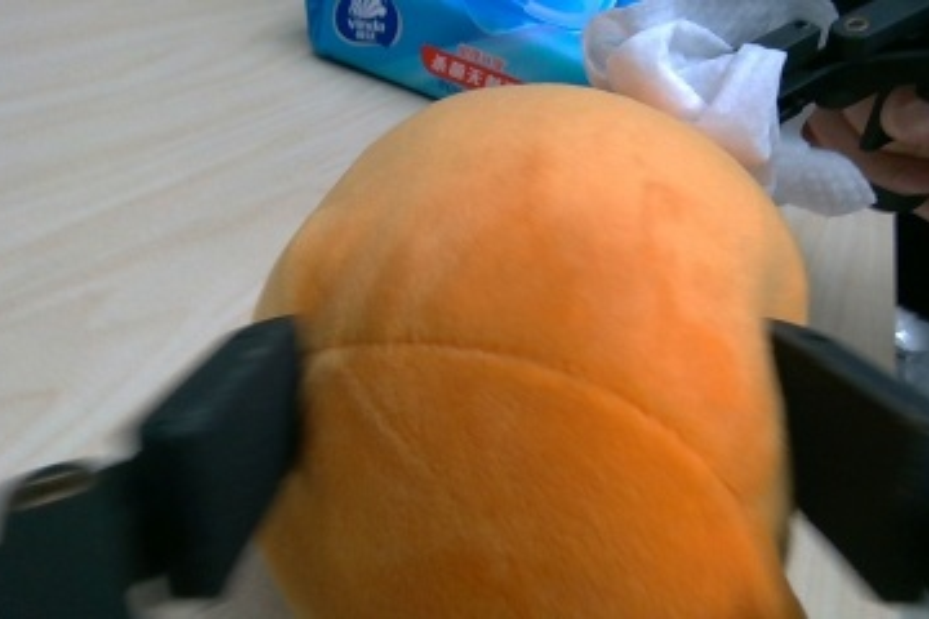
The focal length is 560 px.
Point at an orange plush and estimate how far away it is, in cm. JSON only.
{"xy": [535, 274], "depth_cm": 7.3}
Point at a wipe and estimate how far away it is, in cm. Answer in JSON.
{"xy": [669, 52], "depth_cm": 12.1}
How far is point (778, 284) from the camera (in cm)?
8.9
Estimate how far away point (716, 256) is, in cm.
7.9
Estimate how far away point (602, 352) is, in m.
0.070
